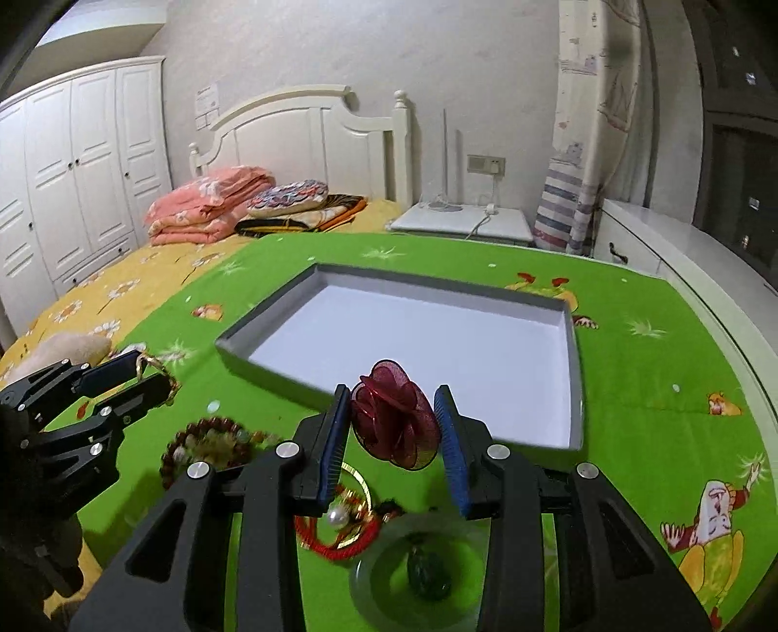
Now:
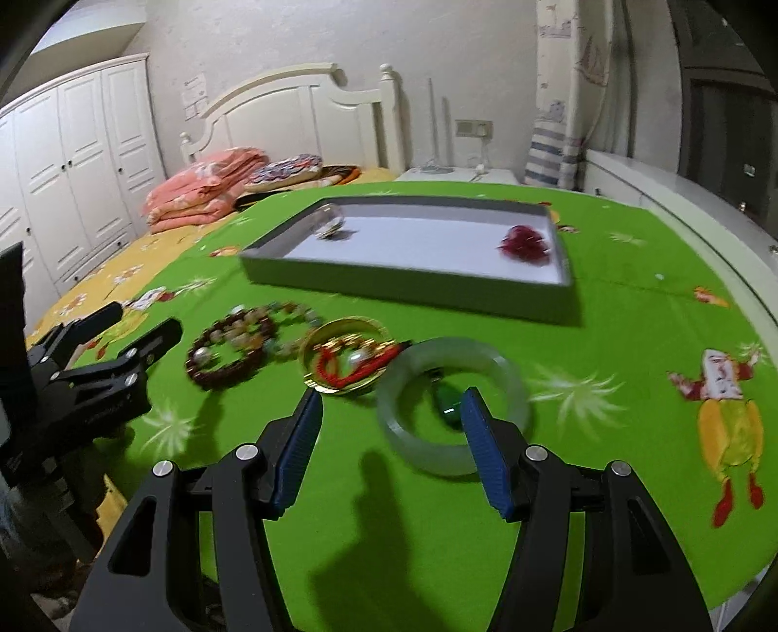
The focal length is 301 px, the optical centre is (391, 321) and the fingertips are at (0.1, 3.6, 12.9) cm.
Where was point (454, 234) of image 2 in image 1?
[458, 333]
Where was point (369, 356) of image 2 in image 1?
[349, 517]
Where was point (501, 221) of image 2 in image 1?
[513, 314]
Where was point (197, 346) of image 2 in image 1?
[173, 446]
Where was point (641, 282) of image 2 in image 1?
[656, 399]
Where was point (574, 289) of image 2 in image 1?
[584, 420]
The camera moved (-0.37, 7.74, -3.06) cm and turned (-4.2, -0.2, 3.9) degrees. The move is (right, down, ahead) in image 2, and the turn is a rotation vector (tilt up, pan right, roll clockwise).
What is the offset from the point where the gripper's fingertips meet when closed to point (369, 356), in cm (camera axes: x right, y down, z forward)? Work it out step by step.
In image 1: (349, 517)
Lens distortion: too large to triangulate
Depth ~ 17.9 cm
Right of the camera = (x - centre x) * depth / focal length = (369 - 391) * 17.9 / 301 = -1.3 cm
Down from the camera = (y - centre y) * depth / focal length = (356 - 321) * 17.9 / 301 = 2.1 cm
Offset = (right, down, depth) - fingertips = (-1.3, 2.1, 17.9) - (0.1, 3.6, 12.9) = (-1.4, -1.5, 5.0) cm
Between the fingers? no
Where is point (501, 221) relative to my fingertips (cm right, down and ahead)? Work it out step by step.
In image 1: (513, 314)
Lens distortion: too large to triangulate
Depth ~ 31.3 cm
Right of the camera ~ 12.5 cm
Down from the camera ~ -11.3 cm
Offset = (right, down, depth) - fingertips = (12.5, -11.3, 31.3) - (0.1, 3.6, 12.9) = (12.4, -14.9, 18.4) cm
Between the fingers? no
